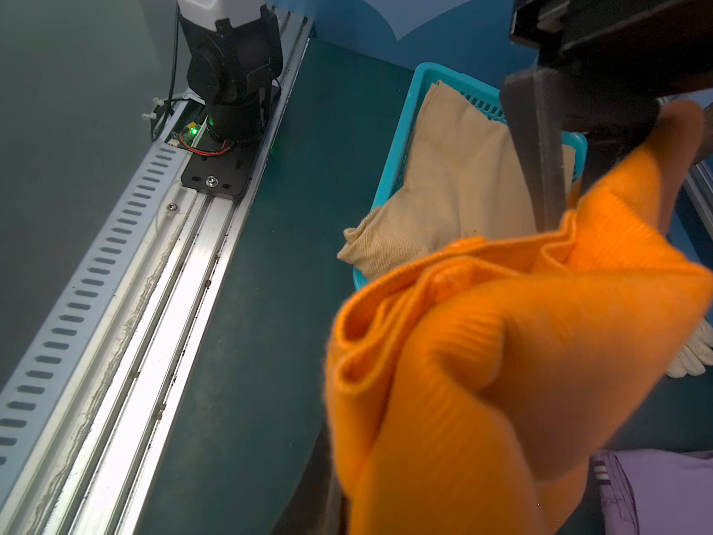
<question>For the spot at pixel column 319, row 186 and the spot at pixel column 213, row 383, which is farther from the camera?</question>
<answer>the spot at pixel column 319, row 186</answer>
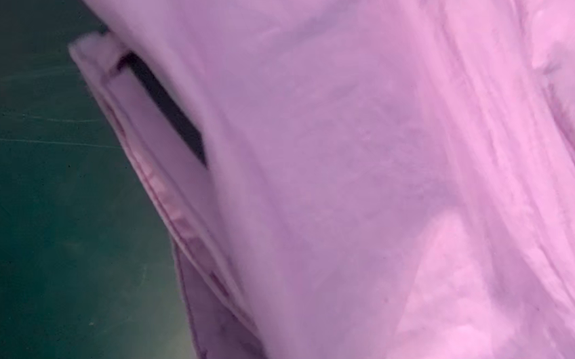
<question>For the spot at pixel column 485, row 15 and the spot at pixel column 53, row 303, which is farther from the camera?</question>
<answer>the spot at pixel column 53, row 303</answer>
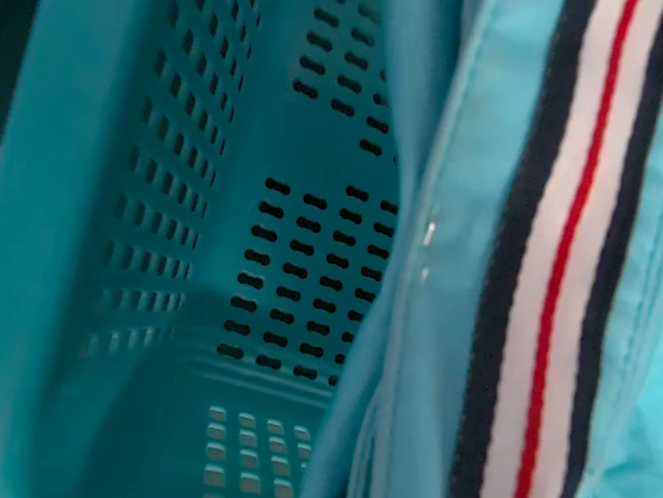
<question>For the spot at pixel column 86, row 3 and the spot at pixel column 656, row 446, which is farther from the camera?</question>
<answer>the spot at pixel column 656, row 446</answer>
